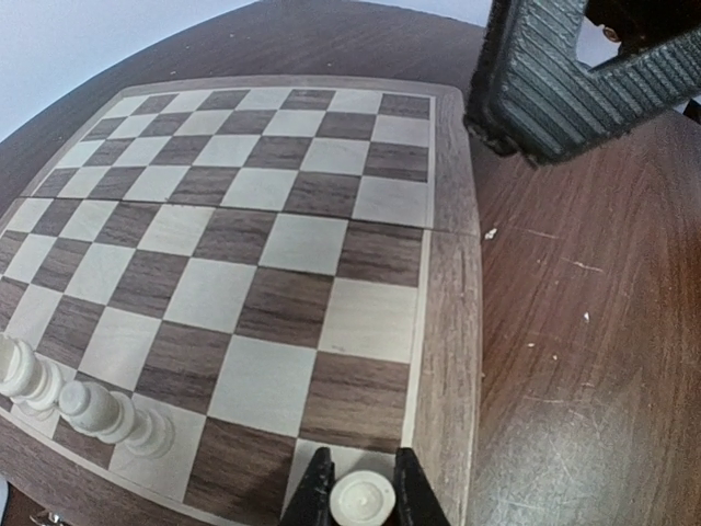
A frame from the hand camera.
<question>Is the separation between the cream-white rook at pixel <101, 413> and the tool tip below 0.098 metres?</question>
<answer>Yes.</answer>
